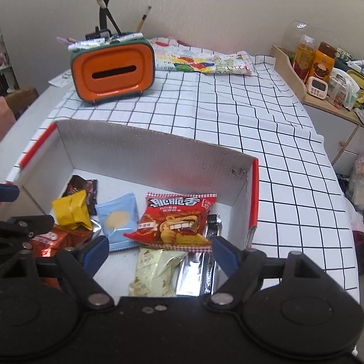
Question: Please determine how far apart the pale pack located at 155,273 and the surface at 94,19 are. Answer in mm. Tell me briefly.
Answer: 908 mm

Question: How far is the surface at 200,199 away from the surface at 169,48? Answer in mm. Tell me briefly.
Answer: Best guess: 614 mm.

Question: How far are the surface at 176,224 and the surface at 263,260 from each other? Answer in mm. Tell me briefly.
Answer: ~137 mm

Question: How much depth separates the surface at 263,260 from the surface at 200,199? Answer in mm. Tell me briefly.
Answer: 181 mm.

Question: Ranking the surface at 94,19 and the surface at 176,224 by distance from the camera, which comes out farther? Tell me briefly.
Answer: The surface at 94,19.

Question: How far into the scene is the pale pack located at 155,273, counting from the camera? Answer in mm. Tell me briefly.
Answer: It's about 203 mm away.

